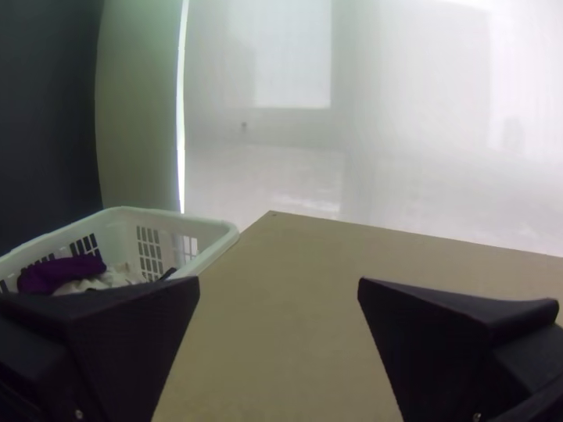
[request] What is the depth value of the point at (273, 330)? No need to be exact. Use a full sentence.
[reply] The point at (273, 330) appears at a camera distance of 266 mm.
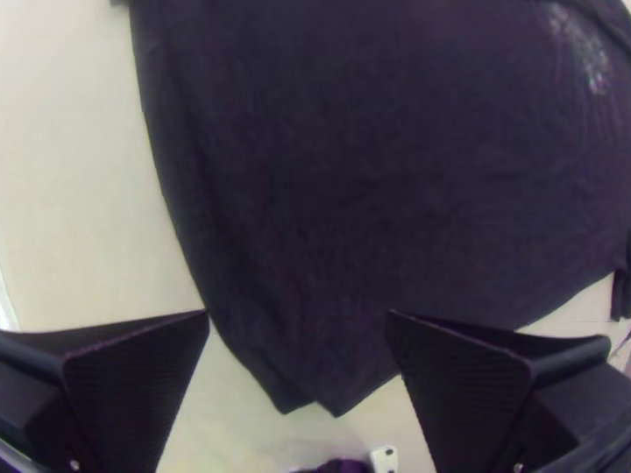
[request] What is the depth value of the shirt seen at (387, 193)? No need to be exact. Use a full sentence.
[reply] The shirt seen at (387, 193) appears at a camera distance of 184 mm.
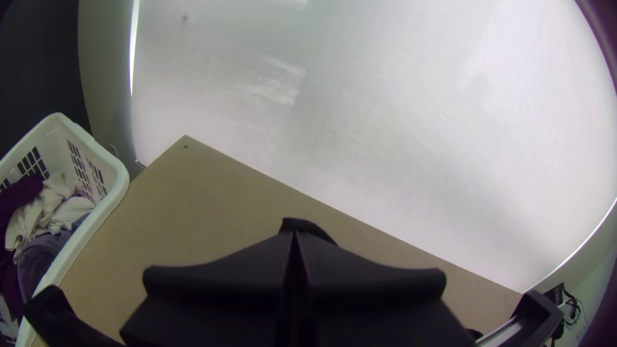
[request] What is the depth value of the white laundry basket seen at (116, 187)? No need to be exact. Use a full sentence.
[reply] The white laundry basket seen at (116, 187) appears at a camera distance of 243 mm.
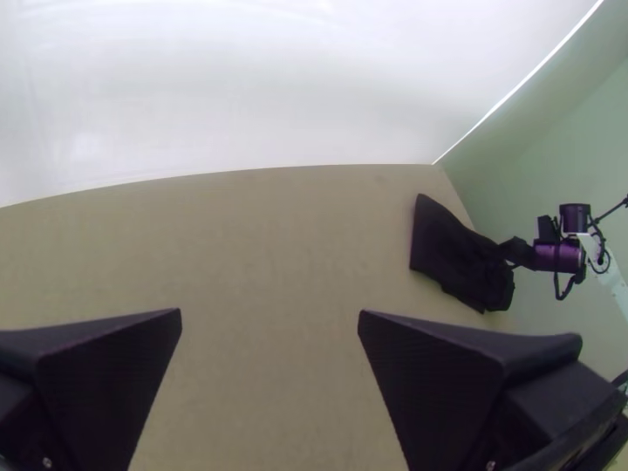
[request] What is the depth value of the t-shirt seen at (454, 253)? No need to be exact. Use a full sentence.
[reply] The t-shirt seen at (454, 253) appears at a camera distance of 604 mm.
